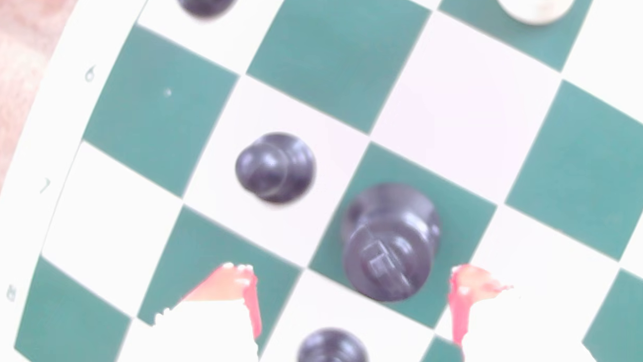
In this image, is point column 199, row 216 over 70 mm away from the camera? Yes
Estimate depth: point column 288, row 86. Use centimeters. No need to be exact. Roughly 16 cm.
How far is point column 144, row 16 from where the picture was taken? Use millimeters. Its depth is about 165 mm.
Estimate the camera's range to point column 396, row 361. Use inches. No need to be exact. It's 6 in away.
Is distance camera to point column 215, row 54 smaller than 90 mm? No
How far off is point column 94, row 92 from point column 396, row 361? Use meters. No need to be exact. Just about 0.11 m.
